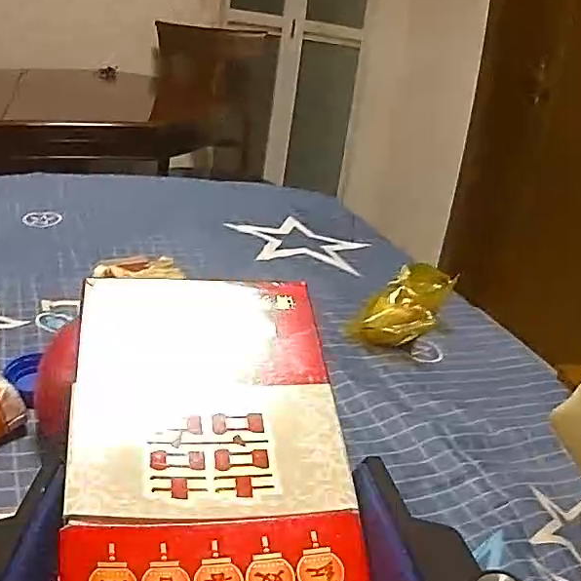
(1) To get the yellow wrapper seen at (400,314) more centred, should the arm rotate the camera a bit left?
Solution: no
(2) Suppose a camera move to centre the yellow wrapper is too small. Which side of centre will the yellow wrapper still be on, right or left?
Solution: right
